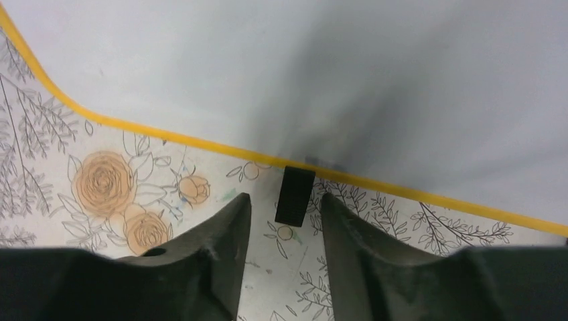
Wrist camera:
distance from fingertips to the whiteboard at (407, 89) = 0.088 metres
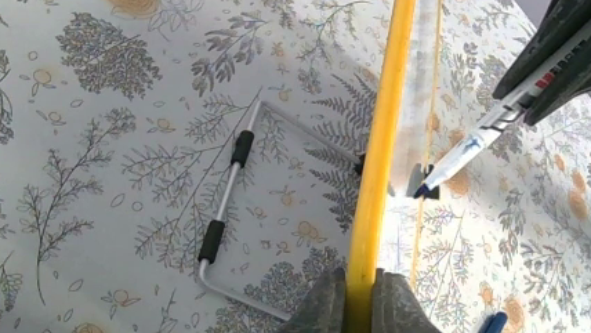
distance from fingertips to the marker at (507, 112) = 0.120 metres
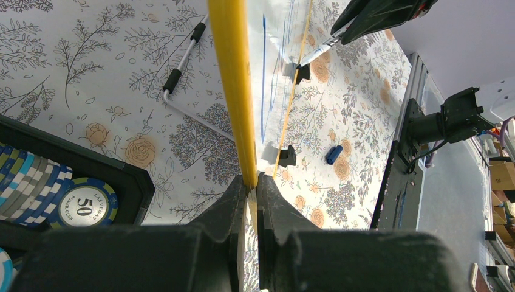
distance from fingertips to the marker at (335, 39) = 0.216 metres
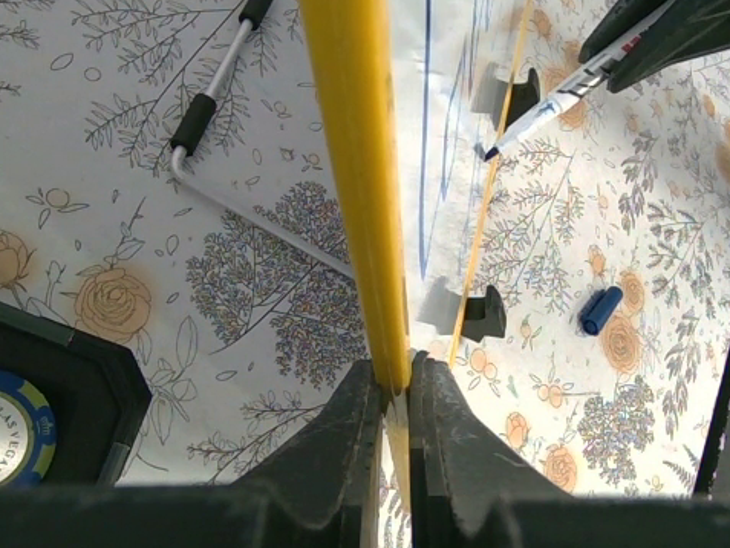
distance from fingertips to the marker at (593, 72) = 0.165 metres
